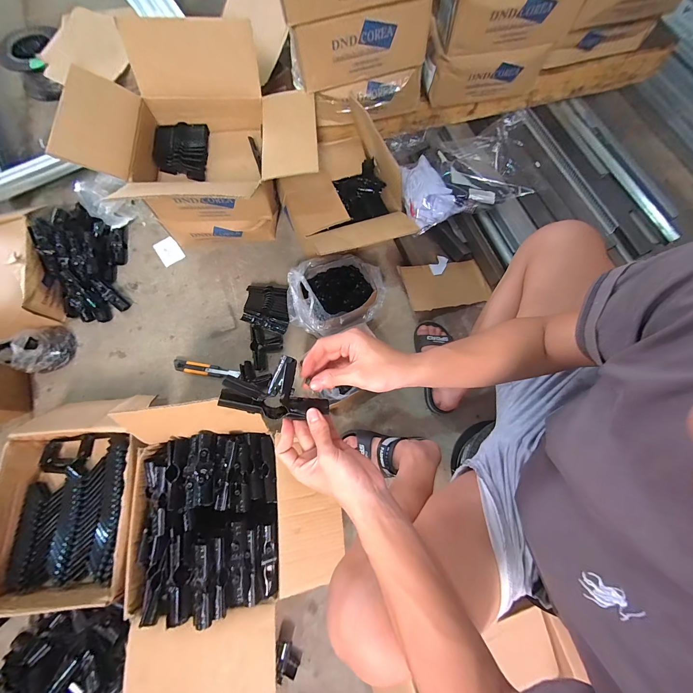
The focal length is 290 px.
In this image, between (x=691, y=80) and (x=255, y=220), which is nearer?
(x=255, y=220)

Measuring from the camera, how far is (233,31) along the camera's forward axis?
0.639 meters

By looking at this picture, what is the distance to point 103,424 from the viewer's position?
2.121 feet

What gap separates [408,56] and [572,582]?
3.369 feet

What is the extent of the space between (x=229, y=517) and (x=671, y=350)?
682mm

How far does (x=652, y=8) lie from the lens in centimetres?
77.3

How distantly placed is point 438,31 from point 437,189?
0.385 meters

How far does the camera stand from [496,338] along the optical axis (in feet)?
1.357

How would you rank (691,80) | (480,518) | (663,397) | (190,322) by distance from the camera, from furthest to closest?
(691,80)
(190,322)
(480,518)
(663,397)

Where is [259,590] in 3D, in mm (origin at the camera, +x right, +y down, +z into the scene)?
(-165, 464, 556)

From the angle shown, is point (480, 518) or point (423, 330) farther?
point (423, 330)

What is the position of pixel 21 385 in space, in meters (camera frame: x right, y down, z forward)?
(-0.851, 0.103, 0.766)

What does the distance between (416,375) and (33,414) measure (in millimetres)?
1015

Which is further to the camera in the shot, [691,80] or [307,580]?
[691,80]

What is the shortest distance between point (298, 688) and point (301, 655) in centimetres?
5.4

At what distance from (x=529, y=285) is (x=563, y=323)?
0.168 meters

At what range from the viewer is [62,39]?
0.923 meters

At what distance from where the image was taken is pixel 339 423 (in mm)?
768

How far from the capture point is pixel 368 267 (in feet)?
2.728

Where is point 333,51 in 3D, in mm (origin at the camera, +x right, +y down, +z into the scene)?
(-30, -665, 659)

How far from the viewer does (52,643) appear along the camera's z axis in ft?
1.957

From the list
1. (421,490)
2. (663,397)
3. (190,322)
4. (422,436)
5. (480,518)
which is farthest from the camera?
(190,322)

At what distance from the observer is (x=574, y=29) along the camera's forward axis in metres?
0.791
